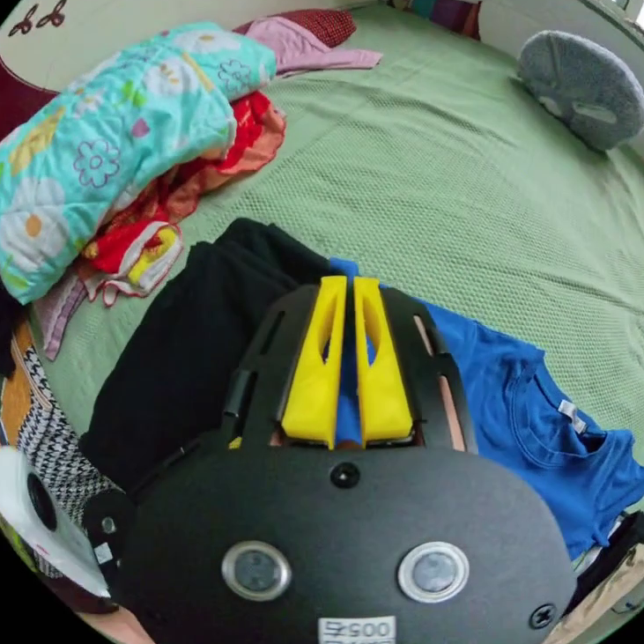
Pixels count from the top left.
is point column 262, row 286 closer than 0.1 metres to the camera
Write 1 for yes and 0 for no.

0

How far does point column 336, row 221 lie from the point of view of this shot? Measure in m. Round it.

0.29 metres

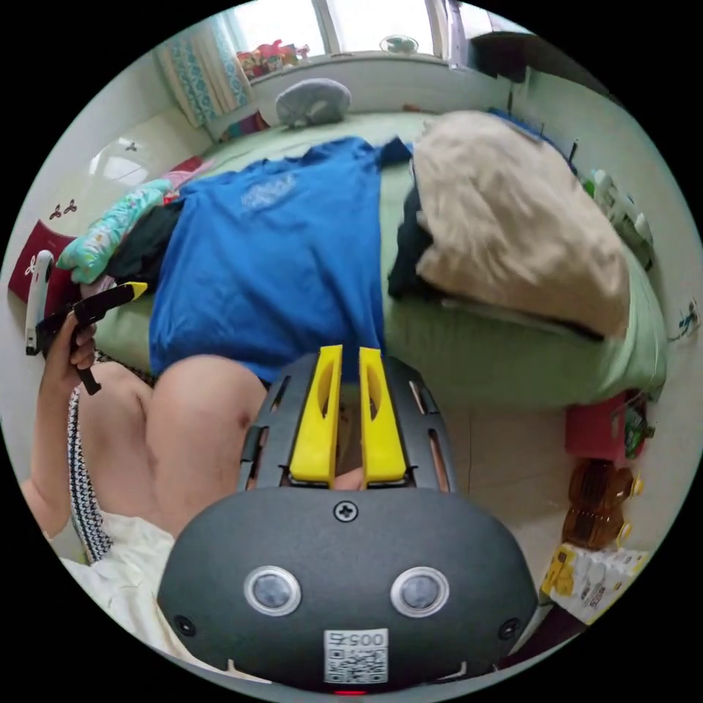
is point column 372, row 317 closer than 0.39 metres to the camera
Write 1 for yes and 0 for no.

1

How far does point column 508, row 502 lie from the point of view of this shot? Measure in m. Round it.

0.46 metres

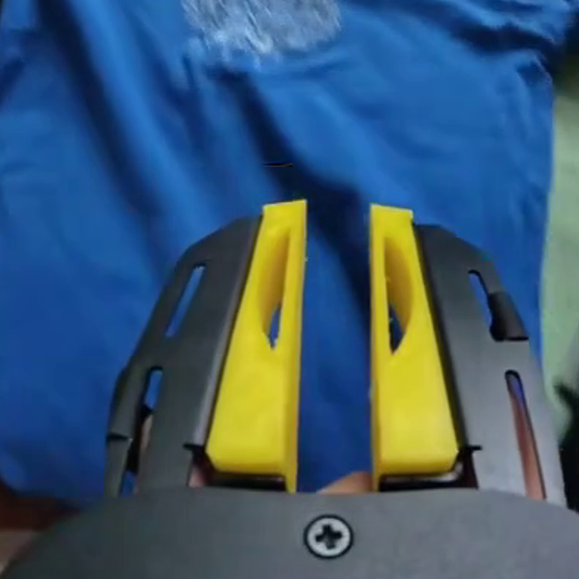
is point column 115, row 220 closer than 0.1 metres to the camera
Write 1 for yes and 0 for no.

0

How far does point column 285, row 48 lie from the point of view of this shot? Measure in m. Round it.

0.26 metres

